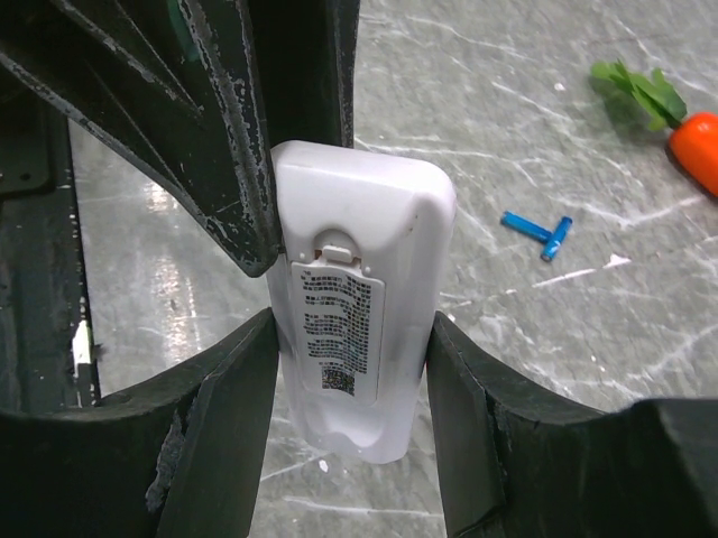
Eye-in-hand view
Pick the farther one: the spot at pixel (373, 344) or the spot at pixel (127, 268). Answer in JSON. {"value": "spot at pixel (127, 268)"}
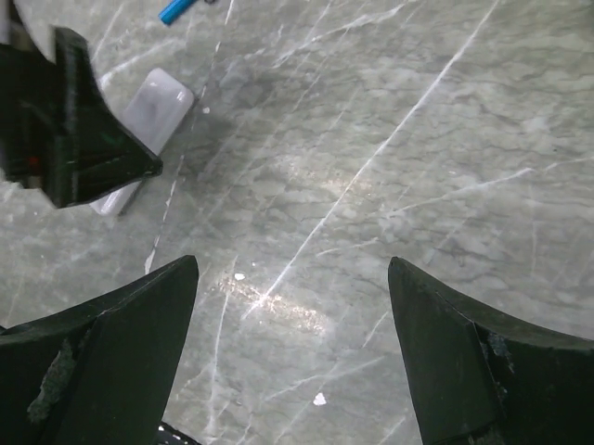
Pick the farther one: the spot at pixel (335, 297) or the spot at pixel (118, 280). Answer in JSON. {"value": "spot at pixel (118, 280)"}
